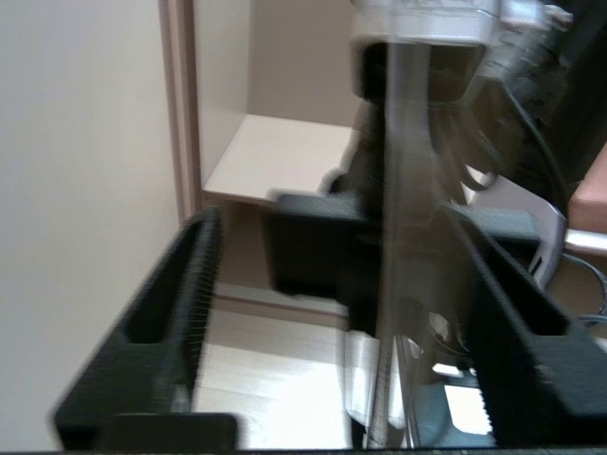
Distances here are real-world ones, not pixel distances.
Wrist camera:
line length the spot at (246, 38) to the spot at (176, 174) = 0.590 m
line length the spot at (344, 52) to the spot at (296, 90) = 0.195 m
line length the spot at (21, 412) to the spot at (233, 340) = 0.756 m
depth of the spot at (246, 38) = 1.243 m
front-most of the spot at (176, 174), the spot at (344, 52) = The spot at (176, 174)
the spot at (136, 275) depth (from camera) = 0.693 m
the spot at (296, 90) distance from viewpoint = 1.360 m
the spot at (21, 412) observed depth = 0.407 m
